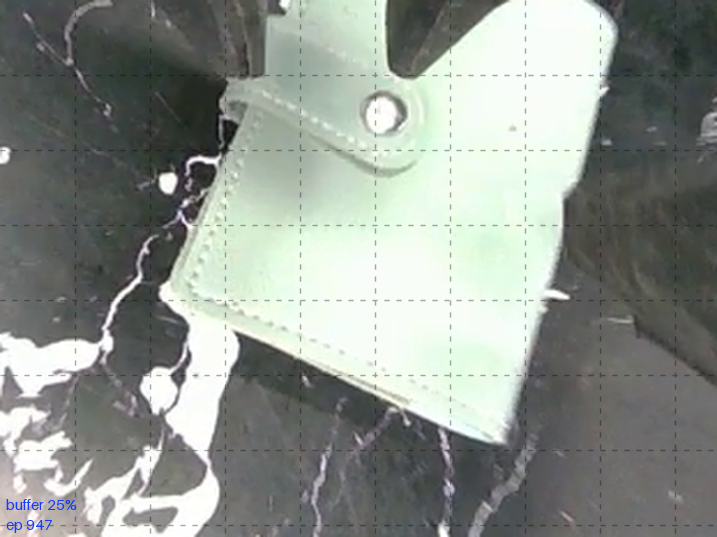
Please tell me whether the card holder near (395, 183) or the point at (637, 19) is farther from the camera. The point at (637, 19).
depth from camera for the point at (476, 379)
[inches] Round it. Approx. 7 inches.
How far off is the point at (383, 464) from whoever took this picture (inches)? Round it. Approx. 8 inches.
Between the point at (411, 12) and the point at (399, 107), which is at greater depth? The point at (399, 107).
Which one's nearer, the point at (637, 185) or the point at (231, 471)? The point at (637, 185).
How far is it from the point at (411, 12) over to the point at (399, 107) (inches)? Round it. Approx. 3 inches.
